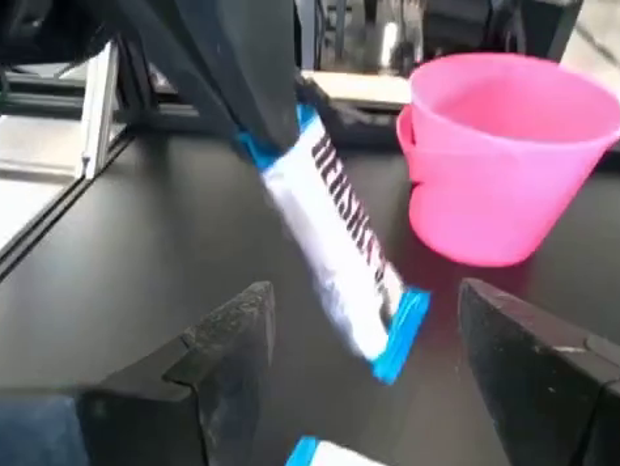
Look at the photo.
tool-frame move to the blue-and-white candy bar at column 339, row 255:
6 millimeters to the left, 7 millimeters up and 16 millimeters forward
